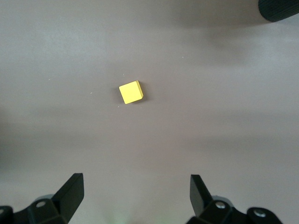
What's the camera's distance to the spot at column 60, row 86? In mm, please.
537 mm
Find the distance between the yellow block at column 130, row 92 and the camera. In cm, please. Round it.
48 cm
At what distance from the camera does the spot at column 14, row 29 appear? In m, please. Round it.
0.51 m
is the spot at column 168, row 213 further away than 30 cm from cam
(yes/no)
Yes
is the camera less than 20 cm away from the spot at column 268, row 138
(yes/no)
No
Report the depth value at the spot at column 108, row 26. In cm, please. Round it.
49 cm
